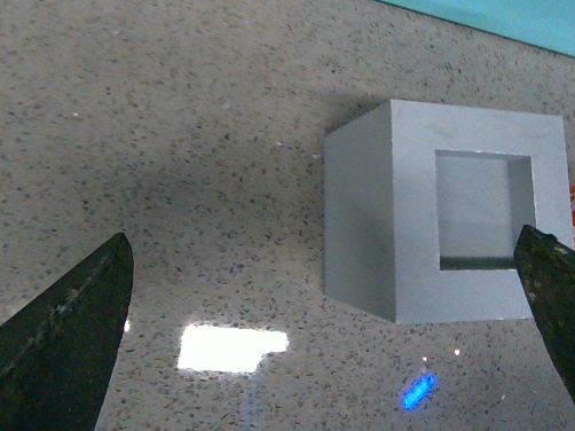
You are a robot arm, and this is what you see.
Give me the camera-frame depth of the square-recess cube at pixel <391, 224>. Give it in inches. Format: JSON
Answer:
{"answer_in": 7.2}
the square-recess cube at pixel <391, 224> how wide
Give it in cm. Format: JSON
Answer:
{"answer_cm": 11.6}
